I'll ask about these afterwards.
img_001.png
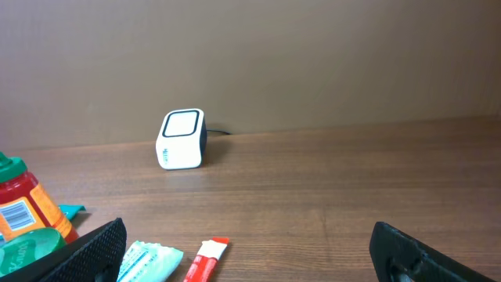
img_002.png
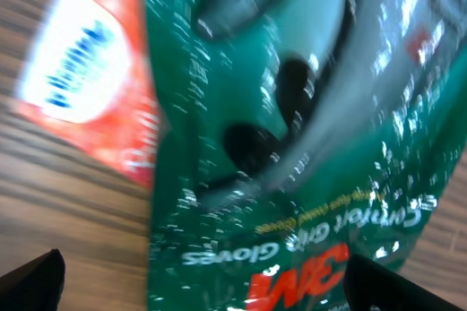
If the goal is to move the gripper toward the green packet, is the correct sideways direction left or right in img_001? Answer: Left
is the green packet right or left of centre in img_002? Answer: Right
